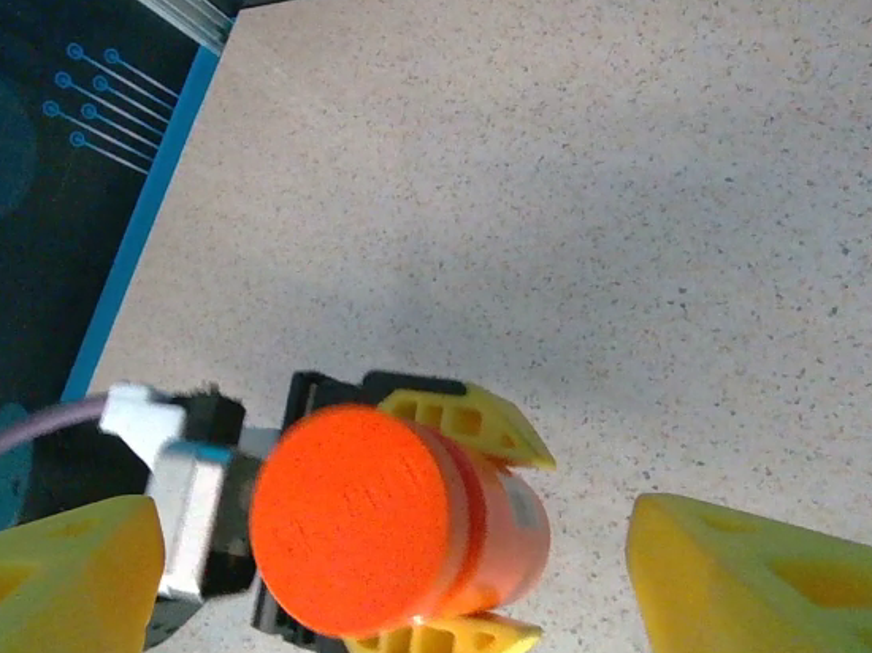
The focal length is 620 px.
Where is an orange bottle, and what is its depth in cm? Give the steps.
Location: (387, 526)
Opposite edges: (373, 409), (418, 617)
Span in pixels = √((418 - 373)² + (617 - 409)²) = 213 px
Actual span ≈ 4.5 cm
Distance from the camera = focal length × actual span / span in pixels = 620 × 4.5 / 213 = 13.1 cm
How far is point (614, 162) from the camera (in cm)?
40.5
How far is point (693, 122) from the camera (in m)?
0.380
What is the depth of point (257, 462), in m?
0.190
